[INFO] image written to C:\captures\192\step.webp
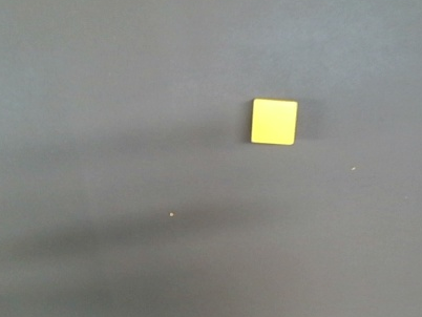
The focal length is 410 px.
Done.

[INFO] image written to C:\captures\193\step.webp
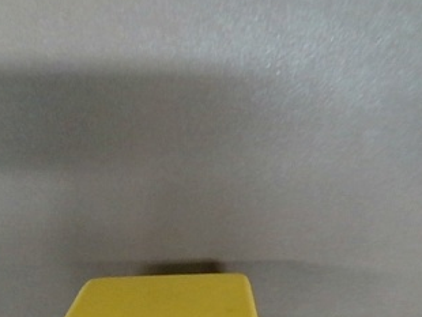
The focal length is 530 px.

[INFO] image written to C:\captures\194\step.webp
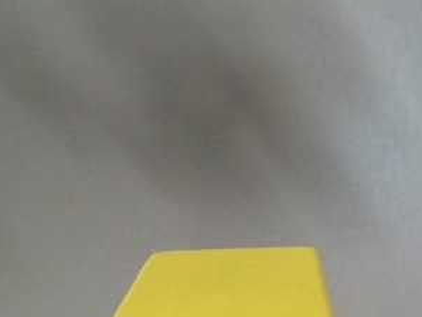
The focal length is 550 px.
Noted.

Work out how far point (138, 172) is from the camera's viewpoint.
32.3 cm
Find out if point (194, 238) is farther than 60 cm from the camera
no
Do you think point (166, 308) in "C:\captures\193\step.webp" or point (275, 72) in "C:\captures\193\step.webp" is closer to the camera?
point (166, 308) in "C:\captures\193\step.webp"
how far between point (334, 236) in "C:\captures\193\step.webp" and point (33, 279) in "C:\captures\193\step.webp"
10.0 cm
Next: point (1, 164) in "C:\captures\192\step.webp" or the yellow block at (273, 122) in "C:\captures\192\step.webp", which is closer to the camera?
the yellow block at (273, 122) in "C:\captures\192\step.webp"
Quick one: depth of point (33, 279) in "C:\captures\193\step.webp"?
17.0 cm
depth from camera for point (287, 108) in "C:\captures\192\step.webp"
45.9 cm
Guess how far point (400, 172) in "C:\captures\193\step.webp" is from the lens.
16.8 cm
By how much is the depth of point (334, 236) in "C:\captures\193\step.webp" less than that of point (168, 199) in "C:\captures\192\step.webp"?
37.4 cm
